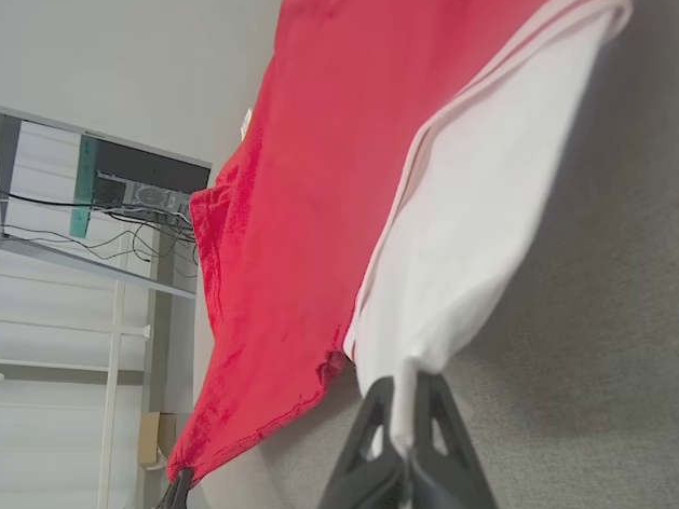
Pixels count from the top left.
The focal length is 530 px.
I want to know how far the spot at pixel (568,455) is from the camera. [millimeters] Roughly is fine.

roughly 157 mm

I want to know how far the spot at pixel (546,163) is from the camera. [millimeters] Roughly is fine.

roughly 129 mm

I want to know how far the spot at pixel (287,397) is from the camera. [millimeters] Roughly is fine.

roughly 303 mm

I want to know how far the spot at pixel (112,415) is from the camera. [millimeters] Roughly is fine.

roughly 2378 mm

